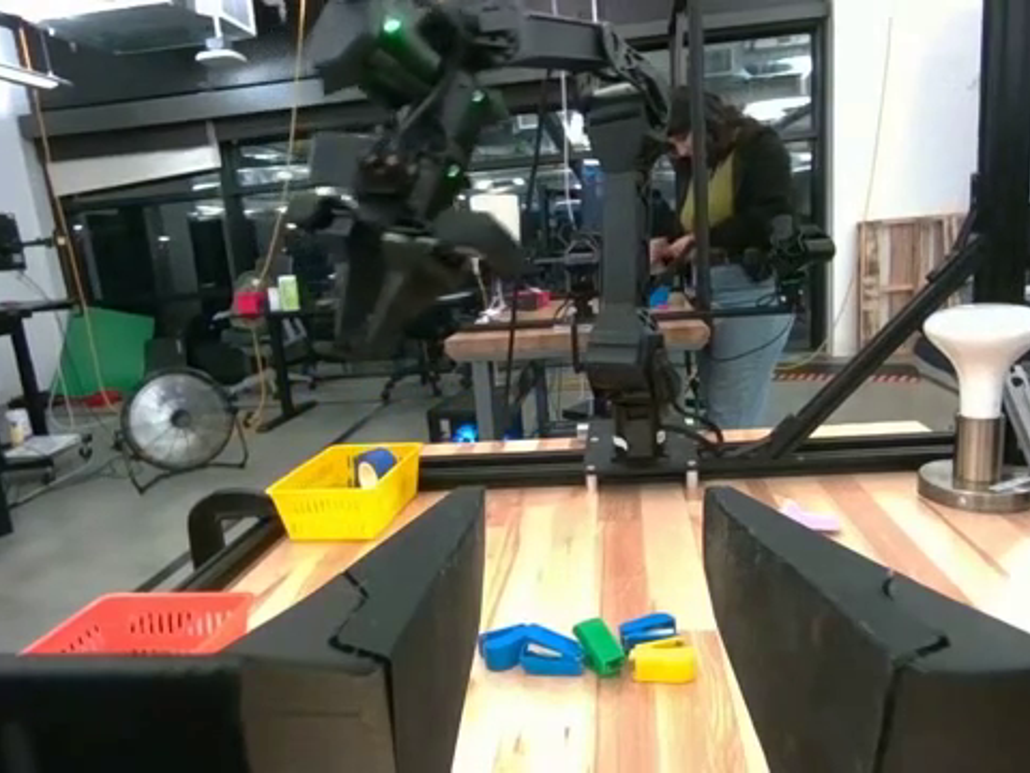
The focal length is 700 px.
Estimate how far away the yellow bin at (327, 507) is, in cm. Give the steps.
Real size ~ 15.0 cm
Edge pixels: (269, 495), (415, 490)
Size in the image = sqrt((415 - 269)**2 + (495 - 490)**2) = 146 px
Depth = focal length * real size / size in the image = 700 * 15.0 / 146 = 71.9 cm
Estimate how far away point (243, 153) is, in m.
4.780
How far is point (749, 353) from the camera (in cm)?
196.0
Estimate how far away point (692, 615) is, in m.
0.491
